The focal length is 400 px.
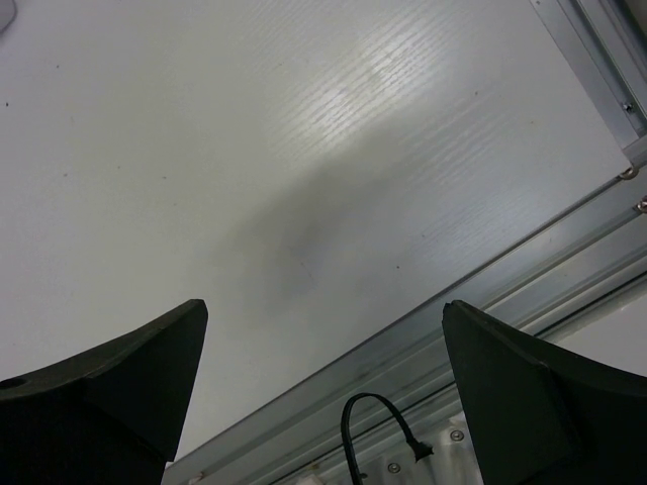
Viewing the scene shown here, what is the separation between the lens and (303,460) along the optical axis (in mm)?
350

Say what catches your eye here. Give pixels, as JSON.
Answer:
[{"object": "black looped cable", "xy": [397, 415]}]

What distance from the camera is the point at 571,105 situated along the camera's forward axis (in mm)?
247

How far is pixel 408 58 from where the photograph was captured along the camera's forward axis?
0.806 feet

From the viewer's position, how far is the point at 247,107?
26.4 centimetres

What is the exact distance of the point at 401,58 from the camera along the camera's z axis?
246 mm

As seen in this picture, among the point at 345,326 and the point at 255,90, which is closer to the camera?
the point at 255,90

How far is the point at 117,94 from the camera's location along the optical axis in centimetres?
26.9

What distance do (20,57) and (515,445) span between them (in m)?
0.356

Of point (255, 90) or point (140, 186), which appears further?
point (140, 186)

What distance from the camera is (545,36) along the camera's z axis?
236 millimetres

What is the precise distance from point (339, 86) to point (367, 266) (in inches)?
4.87

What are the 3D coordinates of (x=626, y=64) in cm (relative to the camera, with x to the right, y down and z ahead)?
(18.2, -11.3, 24.3)

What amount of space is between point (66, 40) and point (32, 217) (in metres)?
0.133

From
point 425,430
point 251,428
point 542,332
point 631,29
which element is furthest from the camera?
point 251,428

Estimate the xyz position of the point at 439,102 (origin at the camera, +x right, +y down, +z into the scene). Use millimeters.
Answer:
(69, -92, 252)

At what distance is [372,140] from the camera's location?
263 millimetres

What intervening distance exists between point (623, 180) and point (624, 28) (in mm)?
91
